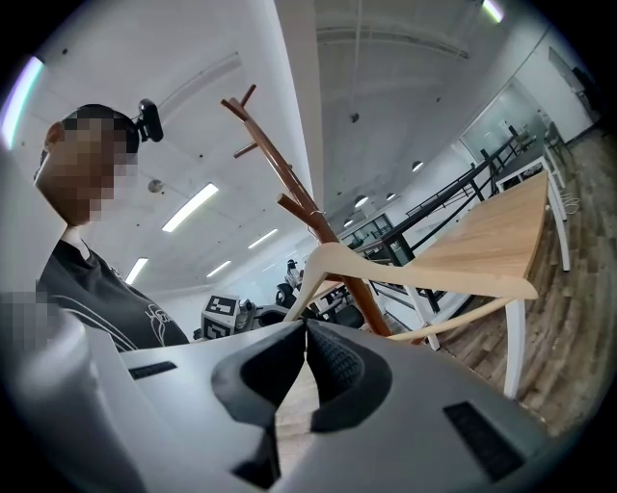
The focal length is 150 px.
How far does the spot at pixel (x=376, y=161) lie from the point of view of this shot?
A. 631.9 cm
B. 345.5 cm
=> B. 345.5 cm
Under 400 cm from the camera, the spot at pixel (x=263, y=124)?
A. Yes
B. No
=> A. Yes
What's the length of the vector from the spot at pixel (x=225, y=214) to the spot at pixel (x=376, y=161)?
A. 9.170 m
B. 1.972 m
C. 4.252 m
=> C. 4.252 m
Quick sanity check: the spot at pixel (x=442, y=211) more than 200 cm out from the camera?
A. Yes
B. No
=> A. Yes
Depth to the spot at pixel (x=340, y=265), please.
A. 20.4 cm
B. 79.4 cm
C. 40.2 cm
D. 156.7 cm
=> A. 20.4 cm
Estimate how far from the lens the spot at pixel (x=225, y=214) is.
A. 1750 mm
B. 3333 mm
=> B. 3333 mm
